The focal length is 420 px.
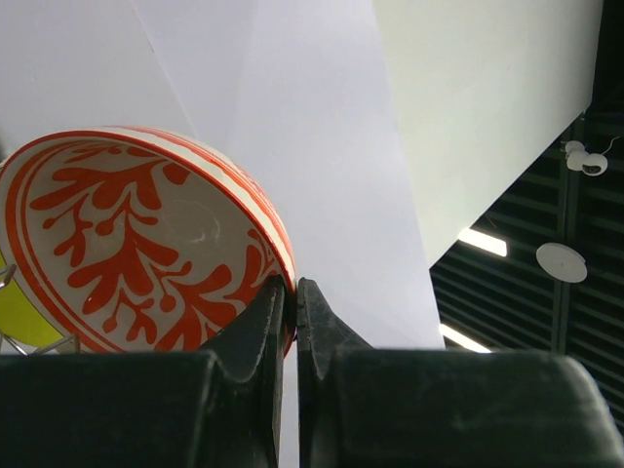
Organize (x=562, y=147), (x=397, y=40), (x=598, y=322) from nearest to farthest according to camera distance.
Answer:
(x=397, y=40) < (x=562, y=147) < (x=598, y=322)

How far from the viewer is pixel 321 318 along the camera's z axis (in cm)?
10.0

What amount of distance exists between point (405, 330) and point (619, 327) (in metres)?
1.583

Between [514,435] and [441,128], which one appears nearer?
[514,435]

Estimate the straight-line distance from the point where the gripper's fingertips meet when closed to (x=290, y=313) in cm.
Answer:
4.6

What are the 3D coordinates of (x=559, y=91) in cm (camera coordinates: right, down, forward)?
(75.9, -43.9, 131.8)

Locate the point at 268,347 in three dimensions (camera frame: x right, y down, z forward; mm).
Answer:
(-9, 23, 84)

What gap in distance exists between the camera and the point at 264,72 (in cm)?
55.7

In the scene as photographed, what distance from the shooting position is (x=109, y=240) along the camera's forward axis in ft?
0.623

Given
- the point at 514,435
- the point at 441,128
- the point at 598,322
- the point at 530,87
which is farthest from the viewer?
the point at 598,322

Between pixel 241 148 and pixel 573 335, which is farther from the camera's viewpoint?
pixel 573 335

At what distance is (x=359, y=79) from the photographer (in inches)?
26.36

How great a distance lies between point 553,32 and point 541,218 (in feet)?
3.345

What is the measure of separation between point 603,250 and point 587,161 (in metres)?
0.519

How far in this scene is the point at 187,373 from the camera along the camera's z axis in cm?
3.3

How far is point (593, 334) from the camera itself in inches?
84.20

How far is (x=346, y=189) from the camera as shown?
0.729 meters

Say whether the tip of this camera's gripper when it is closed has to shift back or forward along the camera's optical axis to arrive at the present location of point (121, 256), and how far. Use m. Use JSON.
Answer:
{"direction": "forward", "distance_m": 0.045}

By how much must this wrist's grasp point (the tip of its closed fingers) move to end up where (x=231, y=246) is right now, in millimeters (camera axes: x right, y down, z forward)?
(-29, -13, 44)

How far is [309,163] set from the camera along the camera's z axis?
65.6 centimetres

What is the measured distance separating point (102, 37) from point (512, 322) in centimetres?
262.5

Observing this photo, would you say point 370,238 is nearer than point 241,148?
No

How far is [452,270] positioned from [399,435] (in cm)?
274.0

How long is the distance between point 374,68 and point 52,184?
60.8cm

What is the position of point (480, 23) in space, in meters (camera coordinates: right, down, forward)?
(0.370, -0.464, 0.941)

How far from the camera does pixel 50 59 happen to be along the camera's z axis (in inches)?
15.76

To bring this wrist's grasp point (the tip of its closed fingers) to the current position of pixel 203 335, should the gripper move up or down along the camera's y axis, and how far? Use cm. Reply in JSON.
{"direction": "down", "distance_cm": 3.1}
